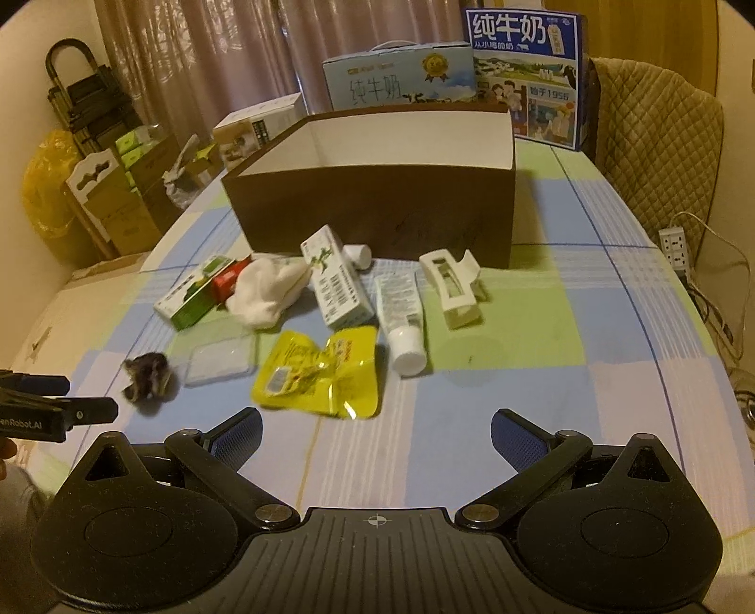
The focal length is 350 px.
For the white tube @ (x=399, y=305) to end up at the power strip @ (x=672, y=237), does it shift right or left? right
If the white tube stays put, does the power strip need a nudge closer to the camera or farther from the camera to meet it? closer
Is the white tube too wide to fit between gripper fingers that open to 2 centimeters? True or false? true
